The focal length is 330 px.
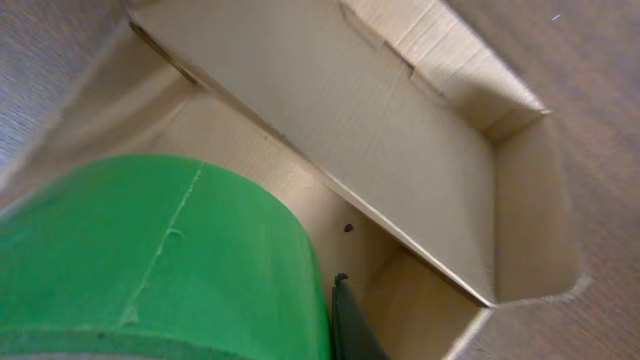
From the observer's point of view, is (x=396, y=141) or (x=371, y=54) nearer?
(x=396, y=141)

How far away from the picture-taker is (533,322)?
0.866 ft

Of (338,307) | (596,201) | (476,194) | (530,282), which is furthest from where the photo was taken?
(596,201)

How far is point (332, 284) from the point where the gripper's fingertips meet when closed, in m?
0.149

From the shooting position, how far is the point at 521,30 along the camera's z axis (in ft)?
0.784

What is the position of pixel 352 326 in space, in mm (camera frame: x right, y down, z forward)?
(7, 31, 67)

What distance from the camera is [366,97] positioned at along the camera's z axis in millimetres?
174

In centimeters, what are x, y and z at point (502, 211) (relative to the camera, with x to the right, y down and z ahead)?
(10.5, 1.9, 18.3)

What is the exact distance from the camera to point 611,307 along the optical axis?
0.272 m

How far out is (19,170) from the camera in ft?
0.669

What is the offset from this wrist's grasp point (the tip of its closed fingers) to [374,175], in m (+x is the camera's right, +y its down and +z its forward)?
(0.026, -0.036, 0.052)

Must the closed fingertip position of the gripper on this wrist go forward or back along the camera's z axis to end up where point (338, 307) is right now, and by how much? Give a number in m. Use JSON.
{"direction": "back", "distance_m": 0.019}

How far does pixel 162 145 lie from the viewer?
21.5 centimetres

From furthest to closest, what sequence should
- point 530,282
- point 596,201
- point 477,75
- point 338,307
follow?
1. point 596,201
2. point 477,75
3. point 530,282
4. point 338,307

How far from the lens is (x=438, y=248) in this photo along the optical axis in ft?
0.478

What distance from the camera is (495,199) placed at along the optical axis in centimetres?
19.3

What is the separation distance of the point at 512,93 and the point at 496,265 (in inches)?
4.61

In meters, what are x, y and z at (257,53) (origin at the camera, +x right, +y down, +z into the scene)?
(-0.026, -0.056, 0.144)

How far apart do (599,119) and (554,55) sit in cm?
6.4

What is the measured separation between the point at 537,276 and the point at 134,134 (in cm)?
23.9

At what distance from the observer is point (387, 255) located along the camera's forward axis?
0.241 m

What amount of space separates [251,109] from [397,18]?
139mm

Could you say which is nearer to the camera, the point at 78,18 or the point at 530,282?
the point at 530,282

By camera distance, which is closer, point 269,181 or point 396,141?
point 396,141

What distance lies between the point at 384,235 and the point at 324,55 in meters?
0.135

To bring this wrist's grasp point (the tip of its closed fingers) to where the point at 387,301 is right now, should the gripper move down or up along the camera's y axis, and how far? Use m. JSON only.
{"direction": "down", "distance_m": 0.046}

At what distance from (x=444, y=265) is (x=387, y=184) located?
1.72 inches
